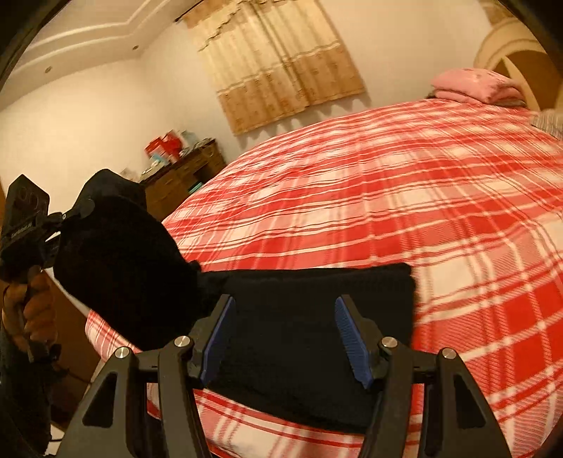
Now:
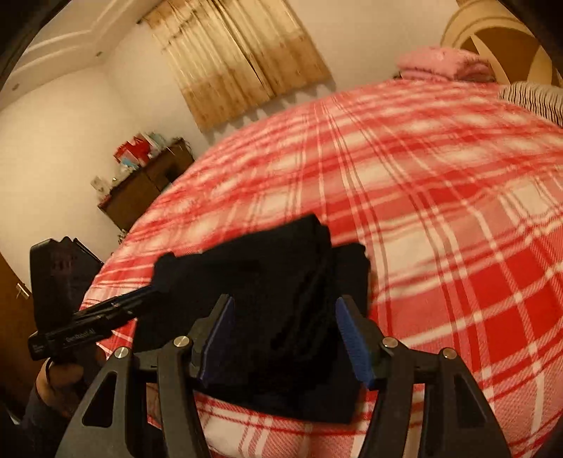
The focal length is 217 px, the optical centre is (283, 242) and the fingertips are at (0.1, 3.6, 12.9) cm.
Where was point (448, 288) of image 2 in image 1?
[484, 313]
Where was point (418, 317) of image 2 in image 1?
[456, 339]
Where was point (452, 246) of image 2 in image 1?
[490, 274]
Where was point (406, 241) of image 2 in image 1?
[449, 267]
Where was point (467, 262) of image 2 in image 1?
[501, 291]
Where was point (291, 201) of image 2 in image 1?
[335, 216]
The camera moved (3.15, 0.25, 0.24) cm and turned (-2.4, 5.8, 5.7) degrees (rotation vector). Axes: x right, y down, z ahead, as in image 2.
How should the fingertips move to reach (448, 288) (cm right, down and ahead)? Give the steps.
In image 1: (484, 313)
Lens distortion: too large to triangulate
Depth by eye ≈ 12.9 cm
Right of the camera ≈ 12.7 cm
Down from the camera ≈ 3.5 cm
Offset = (right, down, depth) − fingertips = (12.7, 3.5, 12.9) − (0.1, 3.6, 12.9) = (12.6, -0.1, 0.0) cm
Would the fingertips close on that exact spot? no
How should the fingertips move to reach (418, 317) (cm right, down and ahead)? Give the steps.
In image 1: (456, 339)
Lens distortion: too large to triangulate
Depth by eye ≈ 13.0 cm
Right of the camera ≈ 9.9 cm
Down from the camera ≈ 5.5 cm
Offset = (right, down, depth) − fingertips = (9.9, 5.5, 13.0) − (0.1, 3.6, 12.9) = (9.8, 1.9, 0.1) cm
Would the fingertips close on that exact spot? no
